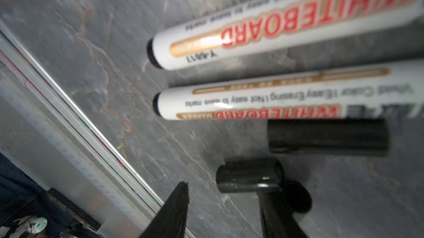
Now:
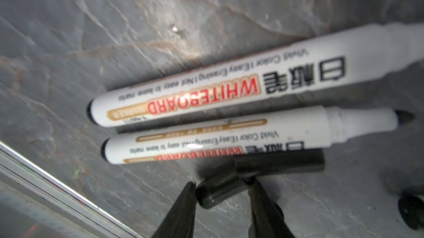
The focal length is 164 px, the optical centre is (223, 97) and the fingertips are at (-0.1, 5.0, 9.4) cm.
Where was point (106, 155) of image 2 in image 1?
[158, 108]
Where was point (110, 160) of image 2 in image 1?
[162, 114]
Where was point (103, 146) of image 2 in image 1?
[155, 98]
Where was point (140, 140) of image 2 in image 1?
[197, 92]
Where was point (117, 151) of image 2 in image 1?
[171, 103]
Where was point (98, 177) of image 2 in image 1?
[142, 139]
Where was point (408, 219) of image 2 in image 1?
out of view
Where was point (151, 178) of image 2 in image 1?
[194, 147]
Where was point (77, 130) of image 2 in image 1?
[130, 82]
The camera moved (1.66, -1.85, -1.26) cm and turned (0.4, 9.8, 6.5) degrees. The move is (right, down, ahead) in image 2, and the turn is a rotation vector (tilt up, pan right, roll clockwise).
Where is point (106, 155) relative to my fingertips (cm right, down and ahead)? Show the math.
In image 1: (158, 108)
Lens distortion: small, but non-square pixels can throw off triangulation
Depth ≈ 8.0 cm
Right of the camera ≈ -5.7 cm
Down from the camera ≈ 2.6 cm
From the fingertips = (right, down, depth) − fingertips = (-5.7, 2.6, 8.0) − (-0.1, 5.0, 9.4) = (-5.6, -2.4, -1.4) cm
Between the fingers? no
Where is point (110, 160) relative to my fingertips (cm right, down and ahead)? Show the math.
In image 1: (162, 114)
Lens distortion: small
Corrected for the turn = (162, 114) rotated by (-0.4, -9.8, -6.5) degrees = (130, 126)
Disparity in y = 126 − 160 = -34 px
Pixels from centre = 126 − 97 = 29 px
Depth = (focal length × move down − pixels from centre × move ahead) / disparity = (164 × (-1.85) − 29 × (-1.26)) / (-34) = (-303.4 − (-36.54)) / (-34) = -266.86 / (-34) = 7.8 cm
Right of the camera ≈ -5.4 cm
Down from the camera ≈ 2.8 cm
From the fingertips = (right, down, depth) − fingertips = (-5.4, 2.8, 7.8) − (-0.1, 5.0, 9.4) = (-5.3, -2.2, -1.6) cm
Between the fingers? no
